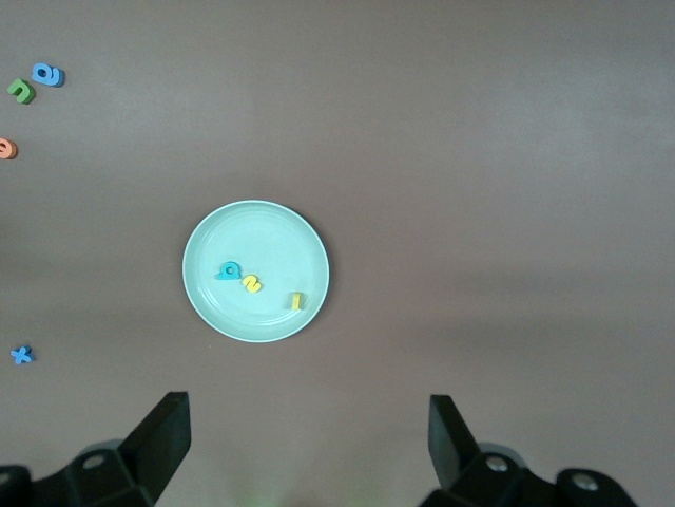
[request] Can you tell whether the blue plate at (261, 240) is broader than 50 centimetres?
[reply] no
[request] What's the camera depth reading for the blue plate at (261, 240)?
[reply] 56.3 centimetres
